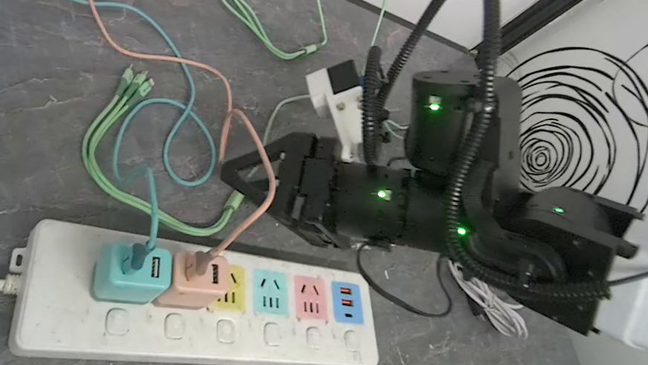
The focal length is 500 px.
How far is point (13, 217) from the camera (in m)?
0.355
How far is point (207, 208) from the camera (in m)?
0.448
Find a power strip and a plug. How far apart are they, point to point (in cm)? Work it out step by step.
Power strip: at (294, 320), depth ≈ 41.2 cm
Plug: at (131, 267), depth ≈ 30.0 cm
Gap across the image ≈ 12.6 cm
Depth gap = 41.2 − 30.0 = 11.2 cm
Straight-line distance = √(gap across the image² + depth gap²) = √(12.6² + 11.2²) = 16.9 cm
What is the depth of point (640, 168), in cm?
70.0
